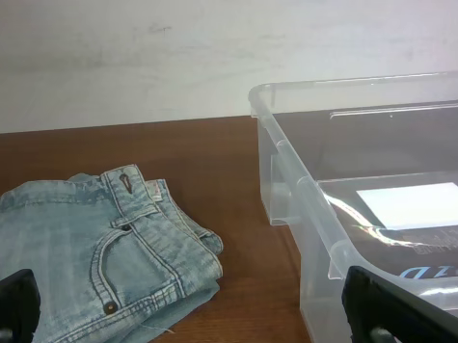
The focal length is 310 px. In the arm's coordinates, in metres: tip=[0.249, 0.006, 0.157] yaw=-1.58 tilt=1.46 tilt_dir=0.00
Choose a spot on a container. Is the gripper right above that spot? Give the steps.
Container: pixel (380, 145)
Spot straight below the gripper: below the image
Gap right in the image: about 0.222 m
Gap up in the image: about 0.278 m
Image right, in the arm's axes = (cos(yaw), sin(yaw)) = (cos(-1.58), sin(-1.58)) = (-0.009, -1.000)
Image up, in the arm's axes = (-sin(yaw), cos(yaw)) = (1.000, -0.009)
Move = gap right * image right + gap up * image up = 0.222 * (-0.009, -1.000) + 0.278 * (1.000, -0.009) = (0.276, -0.225) m
Goal = tip + move = (0.249, 0.006) + (0.276, -0.225) = (0.525, -0.219) m
Length of the move = sqrt(0.276^2 + (-0.225)^2) = 0.356 m
Lined up (within 0.02 m)? 0.356 >= 0.02, so no
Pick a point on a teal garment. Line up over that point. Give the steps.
Teal garment: pixel (97, 230)
Spot straight below the gripper: below the image
Gap right in the image: about -0.104 m
Gap up in the image: about 0.174 m
Image right, in the arm's axes = (cos(yaw), sin(yaw)) = (cos(-1.58), sin(-1.58)) = (-0.009, -1.000)
Image up, in the arm's axes = (-sin(yaw), cos(yaw)) = (1.000, -0.009)
Move = gap right * image right + gap up * image up = -0.104 * (-0.009, -1.000) + 0.174 * (1.000, -0.009) = (0.175, 0.102) m
Goal = tip + move = (0.249, 0.006) + (0.175, 0.102) = (0.424, 0.108) m
Length of the move = sqrt(0.175^2 + 0.102^2) = 0.203 m
Lined up before moving (within 0.02 m)? 0.203 >= 0.02, so no
